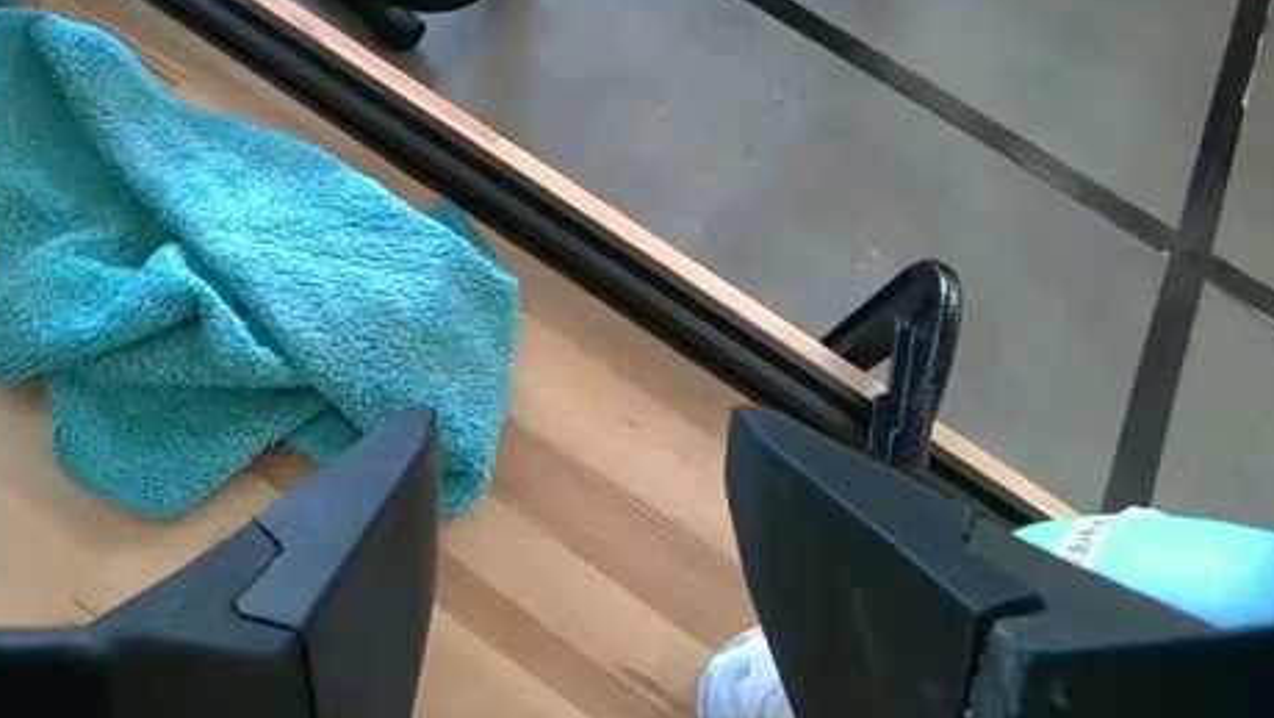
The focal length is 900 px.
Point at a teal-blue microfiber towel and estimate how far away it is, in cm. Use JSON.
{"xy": [234, 303], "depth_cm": 32.5}
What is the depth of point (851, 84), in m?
1.73
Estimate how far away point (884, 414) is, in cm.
35.4
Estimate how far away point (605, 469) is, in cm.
34.9
